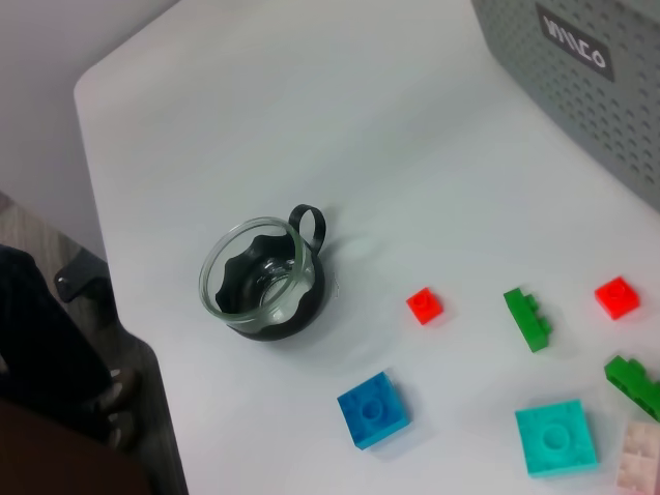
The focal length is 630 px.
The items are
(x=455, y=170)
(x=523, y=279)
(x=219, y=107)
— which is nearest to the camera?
(x=523, y=279)

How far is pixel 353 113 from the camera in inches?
19.72

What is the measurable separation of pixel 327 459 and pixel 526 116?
255 millimetres

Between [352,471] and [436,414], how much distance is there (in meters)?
0.056

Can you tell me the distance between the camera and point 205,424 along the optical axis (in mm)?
409

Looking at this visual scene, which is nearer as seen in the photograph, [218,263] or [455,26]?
[218,263]

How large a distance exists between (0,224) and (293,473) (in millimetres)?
2174

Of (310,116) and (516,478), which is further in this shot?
(310,116)

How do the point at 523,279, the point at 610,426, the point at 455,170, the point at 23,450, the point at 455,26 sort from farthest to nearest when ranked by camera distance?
1. the point at 23,450
2. the point at 455,26
3. the point at 455,170
4. the point at 523,279
5. the point at 610,426

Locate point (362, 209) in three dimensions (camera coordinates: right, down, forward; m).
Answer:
(0.023, -0.027, 0.444)

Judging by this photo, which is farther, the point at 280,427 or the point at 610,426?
the point at 280,427

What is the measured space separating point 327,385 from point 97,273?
4.383 feet

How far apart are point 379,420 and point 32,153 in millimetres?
680

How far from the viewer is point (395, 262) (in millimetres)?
407

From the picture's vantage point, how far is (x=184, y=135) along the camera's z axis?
1.939 ft

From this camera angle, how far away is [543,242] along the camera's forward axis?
36.7 cm

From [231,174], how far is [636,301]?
1.083ft

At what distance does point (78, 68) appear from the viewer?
2.517ft

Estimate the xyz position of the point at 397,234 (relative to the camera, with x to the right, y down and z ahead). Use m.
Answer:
(0.045, -0.009, 0.418)

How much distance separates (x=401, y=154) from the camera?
45.5 cm

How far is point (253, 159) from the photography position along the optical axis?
1.729 ft

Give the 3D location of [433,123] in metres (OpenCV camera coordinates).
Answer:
(0.075, -0.090, 0.456)

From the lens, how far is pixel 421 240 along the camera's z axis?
0.407 metres
